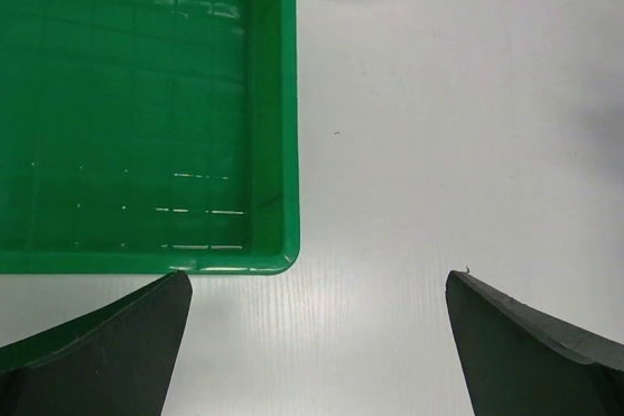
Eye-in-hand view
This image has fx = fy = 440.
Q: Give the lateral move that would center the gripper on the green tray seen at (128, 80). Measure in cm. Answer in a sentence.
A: The left/right displacement of the green tray seen at (128, 80) relative to the tool tip is 13.3 cm to the left.
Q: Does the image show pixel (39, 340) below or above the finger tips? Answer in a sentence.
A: In the image, pixel (39, 340) is below the finger tips.
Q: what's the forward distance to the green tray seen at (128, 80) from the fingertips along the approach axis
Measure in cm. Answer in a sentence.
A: Only counting the approach direction, the green tray seen at (128, 80) is forward of the fingertip plane by 19.3 cm.
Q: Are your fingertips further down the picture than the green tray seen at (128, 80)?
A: Yes.
